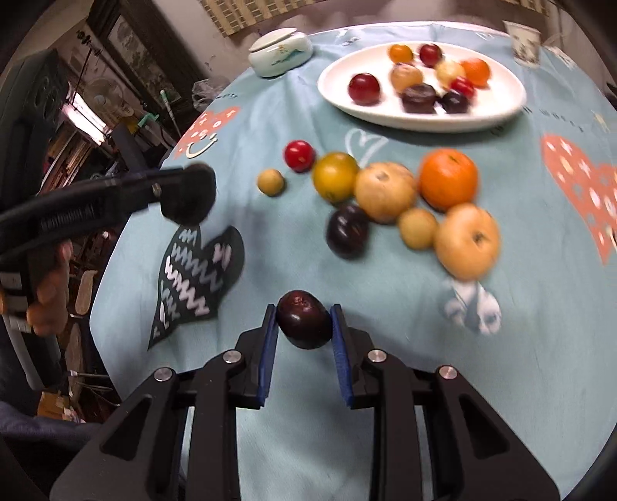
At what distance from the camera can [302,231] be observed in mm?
188

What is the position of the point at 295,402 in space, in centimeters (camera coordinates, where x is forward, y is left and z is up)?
(13.1, 0.7, -9.8)

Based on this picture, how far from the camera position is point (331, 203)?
18.9 cm

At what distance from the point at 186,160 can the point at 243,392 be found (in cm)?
37.8

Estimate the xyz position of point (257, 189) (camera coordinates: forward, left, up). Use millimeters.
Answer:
(230, 49, 63)

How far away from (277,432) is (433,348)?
4.50 inches

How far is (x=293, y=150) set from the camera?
205 millimetres

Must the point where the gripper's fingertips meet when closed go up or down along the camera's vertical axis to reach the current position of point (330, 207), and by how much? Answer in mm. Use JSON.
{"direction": "up", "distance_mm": 72}

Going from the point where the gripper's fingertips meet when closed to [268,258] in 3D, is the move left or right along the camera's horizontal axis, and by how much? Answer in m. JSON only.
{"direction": "left", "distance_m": 0.031}

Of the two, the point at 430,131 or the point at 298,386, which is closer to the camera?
the point at 298,386

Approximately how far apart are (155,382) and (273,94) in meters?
0.402

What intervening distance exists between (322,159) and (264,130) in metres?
0.154

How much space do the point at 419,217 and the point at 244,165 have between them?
202 mm

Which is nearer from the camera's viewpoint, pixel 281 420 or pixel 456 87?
pixel 281 420

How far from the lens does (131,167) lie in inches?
61.61

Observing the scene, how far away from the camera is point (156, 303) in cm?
22.5

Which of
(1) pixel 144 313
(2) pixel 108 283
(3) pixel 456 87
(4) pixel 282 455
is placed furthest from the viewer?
(2) pixel 108 283

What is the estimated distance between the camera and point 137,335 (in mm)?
218

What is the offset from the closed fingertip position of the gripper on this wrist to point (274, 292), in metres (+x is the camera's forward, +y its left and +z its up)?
(0.044, 0.024, 0.006)

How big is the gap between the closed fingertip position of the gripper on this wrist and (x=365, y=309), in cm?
3.9

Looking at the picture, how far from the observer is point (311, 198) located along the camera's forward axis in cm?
20.0

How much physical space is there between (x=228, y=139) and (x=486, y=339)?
37.1cm

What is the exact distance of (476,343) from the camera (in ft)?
0.348

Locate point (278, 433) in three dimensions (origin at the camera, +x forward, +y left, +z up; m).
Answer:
(0.124, 0.018, -0.122)

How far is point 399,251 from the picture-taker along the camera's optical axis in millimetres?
151

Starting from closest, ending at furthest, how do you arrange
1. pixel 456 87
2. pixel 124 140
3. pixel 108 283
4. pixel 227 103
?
pixel 456 87
pixel 108 283
pixel 227 103
pixel 124 140

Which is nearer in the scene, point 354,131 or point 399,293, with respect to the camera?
point 399,293
